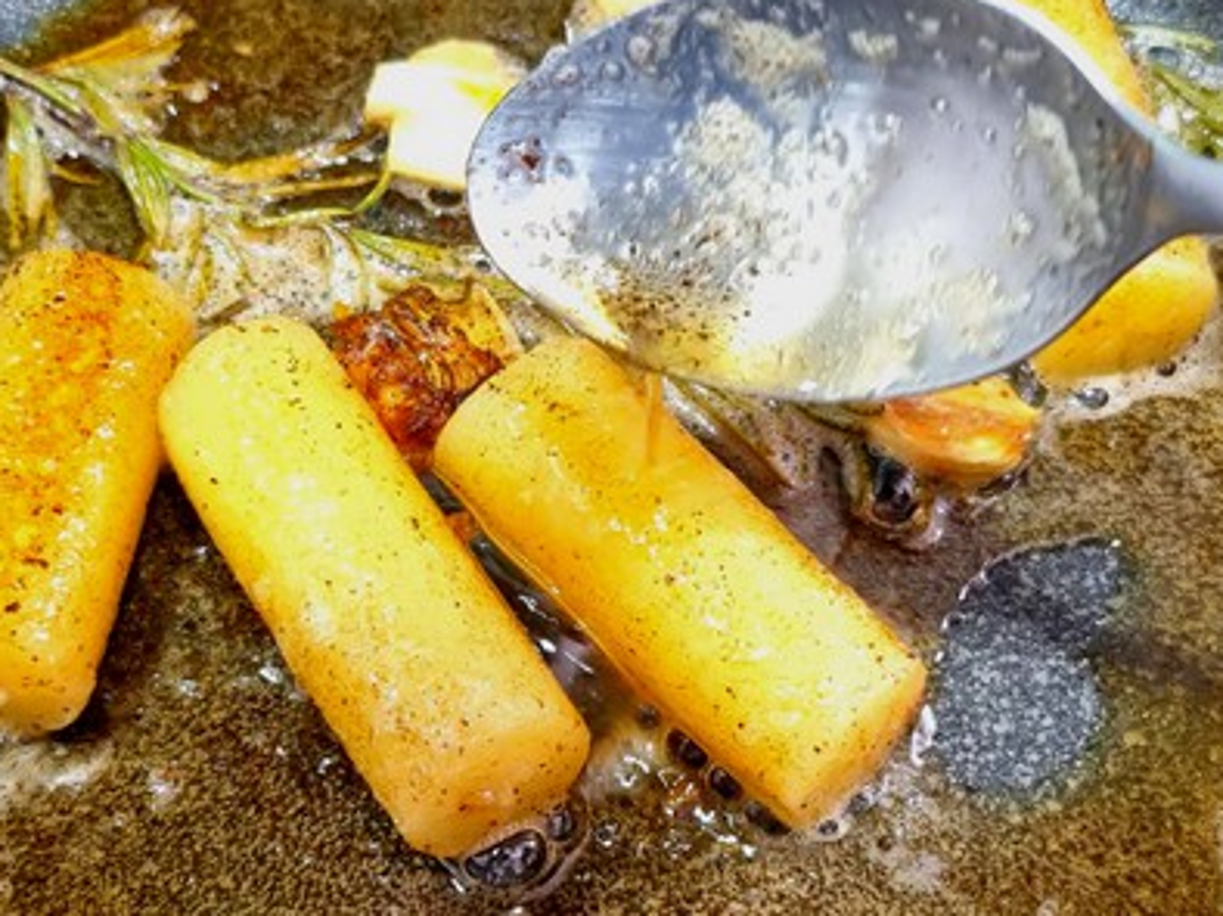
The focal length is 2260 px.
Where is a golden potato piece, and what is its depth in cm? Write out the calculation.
Position in the image: (370, 588)
Opposite edges: (206, 340), (523, 824)
Size in the image = √((523 − 206)² + (824 − 340)²) = 579 px
Actual size ≈ 5.7 cm
Depth = focal length × actual size / size in the image = 2260 × 5.7 / 579 = 22.2 cm
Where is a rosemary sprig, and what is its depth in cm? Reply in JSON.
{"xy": [181, 184], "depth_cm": 26.2}
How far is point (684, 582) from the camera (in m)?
0.22
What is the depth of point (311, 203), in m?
0.27
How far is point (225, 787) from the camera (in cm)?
23.6
